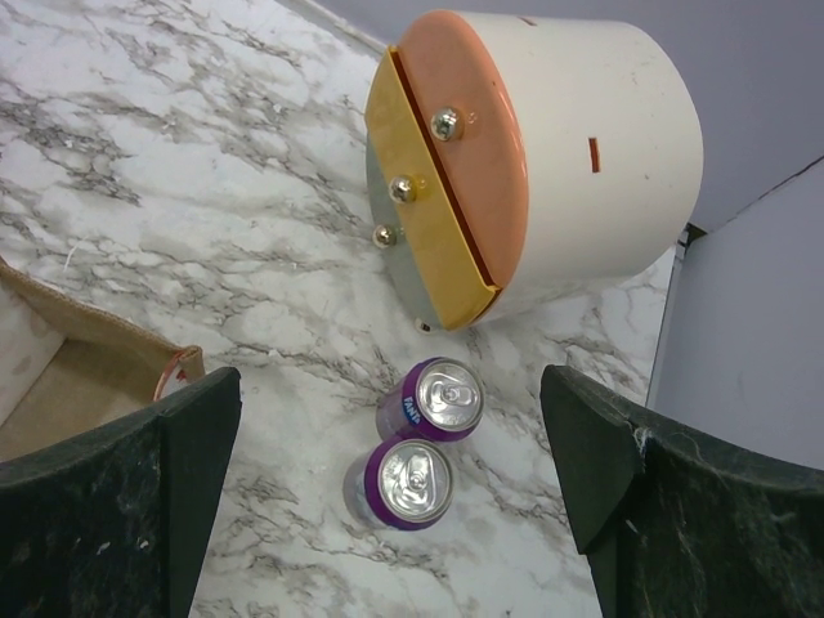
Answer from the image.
how far is the can at (435, 404) in front of gripper along the direction its pointing
Tell me briefly.
=> About 9.9 cm, forward only.
In 3D, how far are the fingertips from the canvas bag at (81, 367)? Answer in a sentence.
=> The canvas bag at (81, 367) is 36.7 cm away.
Relative to where the hand is now, is the can at (435, 404) left or right? Tell me briefly.
=> Right, I think.
